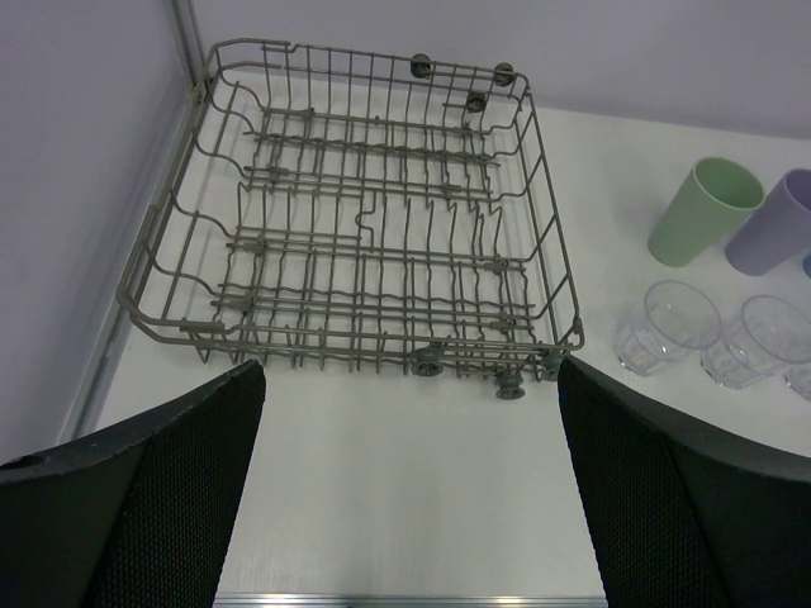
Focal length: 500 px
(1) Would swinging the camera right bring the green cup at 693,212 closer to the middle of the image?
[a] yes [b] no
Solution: a
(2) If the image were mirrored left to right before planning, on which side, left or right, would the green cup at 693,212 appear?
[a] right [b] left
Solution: b
